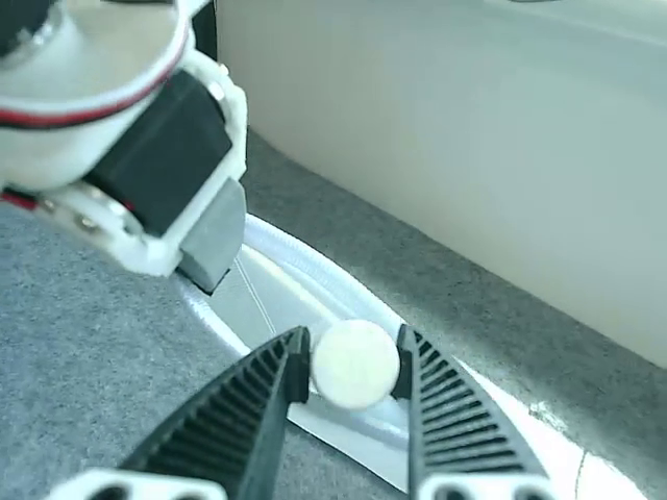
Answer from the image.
Q: Depth to pixel (500, 121), please.
A: about 42.8 centimetres
Q: What's the camera's distance to pixel (45, 255)?
A: about 43.4 centimetres
Q: From where the camera is, is pixel (90, 201) the more distant one compared to pixel (325, 252)? True or false?
A: false
Q: Does pixel (634, 364) appear deeper in the image than pixel (435, 257)? True or false?
A: false
Q: Can you tell how far pixel (505, 224) is from the camera?
A: about 46.5 centimetres
